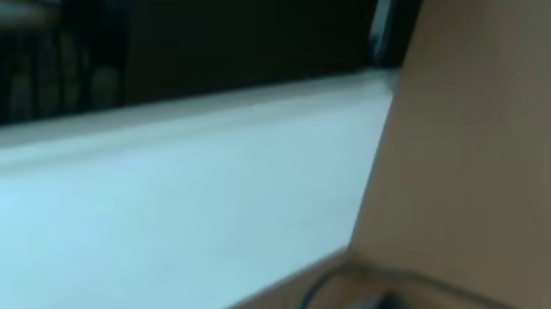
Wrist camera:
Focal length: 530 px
From the camera's viewpoint, is the surface at column 201, row 280 closer in than the surface at column 362, row 198? Return a boolean. True
Has the surface at column 456, row 293 got more than 2.6m of space between it and the camera? Return a boolean. False
The surface at column 443, row 146 — depth? Tell me briefly. The surface at column 443, row 146 sits about 1.021m away.
What's the camera depth reading for the surface at column 537, row 183? Tell me briefly. That's 0.918m.
In this picture, how far from the camera is the surface at column 69, row 179? Tell me briefly. Approximately 0.585m.
How far would I have to move to get from the surface at column 201, row 280 to the surface at column 443, row 146 in a straight line? Tell me briefly. roughly 0.520m
What depth would a depth sensor at the camera report for the surface at column 430, row 105? Tell me briefly. 1.028m, roughly.
